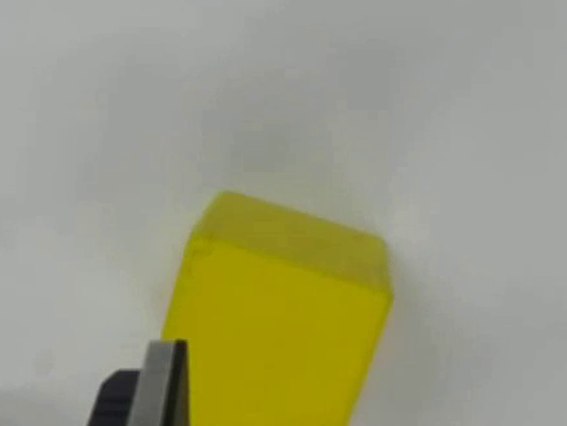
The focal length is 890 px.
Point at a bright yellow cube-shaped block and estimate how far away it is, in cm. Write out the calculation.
Position in the image: (278, 308)
Endpoints: (173, 297), (371, 359)
Size in the image = √((371 - 173)² + (359 - 297)²) = 207 px
Physical size ≈ 4.9 cm
Distance = focal length × physical size / size in the image = 890 × 4.9 / 207 = 21.1 cm
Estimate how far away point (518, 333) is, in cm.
25.4
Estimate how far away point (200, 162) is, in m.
0.250
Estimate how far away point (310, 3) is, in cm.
23.5
